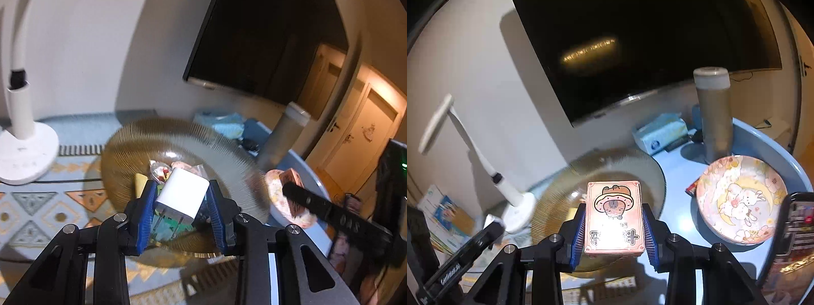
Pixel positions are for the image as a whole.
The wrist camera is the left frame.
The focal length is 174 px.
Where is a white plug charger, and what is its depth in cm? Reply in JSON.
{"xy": [182, 196], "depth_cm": 10.0}
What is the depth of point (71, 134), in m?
0.31
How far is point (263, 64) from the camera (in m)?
0.35
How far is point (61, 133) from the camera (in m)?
0.30
